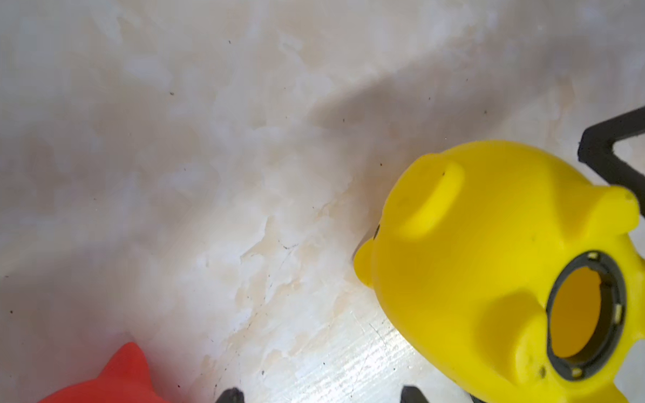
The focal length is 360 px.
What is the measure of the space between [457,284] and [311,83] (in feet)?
0.443

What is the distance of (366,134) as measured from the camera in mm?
216

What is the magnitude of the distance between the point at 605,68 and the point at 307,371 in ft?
0.867

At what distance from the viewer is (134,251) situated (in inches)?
7.58

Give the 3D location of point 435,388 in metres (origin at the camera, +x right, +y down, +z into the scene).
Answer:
(0.070, 0.108, 0.224)

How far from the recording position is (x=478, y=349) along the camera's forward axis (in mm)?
119

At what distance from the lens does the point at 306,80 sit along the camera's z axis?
20.9 cm

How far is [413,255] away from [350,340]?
102 millimetres

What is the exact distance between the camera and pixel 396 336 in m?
0.219

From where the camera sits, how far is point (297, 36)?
20.8 centimetres

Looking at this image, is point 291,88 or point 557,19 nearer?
point 291,88

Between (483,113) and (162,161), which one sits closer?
(162,161)

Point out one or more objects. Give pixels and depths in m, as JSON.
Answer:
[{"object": "yellow piggy bank", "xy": [467, 255], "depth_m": 0.122}]

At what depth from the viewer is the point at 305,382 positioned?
0.687 ft

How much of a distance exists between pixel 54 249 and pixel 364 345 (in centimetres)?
17.6

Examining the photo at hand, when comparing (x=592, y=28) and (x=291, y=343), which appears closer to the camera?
(x=291, y=343)

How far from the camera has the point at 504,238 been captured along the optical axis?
0.120 metres

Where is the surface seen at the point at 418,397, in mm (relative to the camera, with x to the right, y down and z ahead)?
(23, 45, 89)
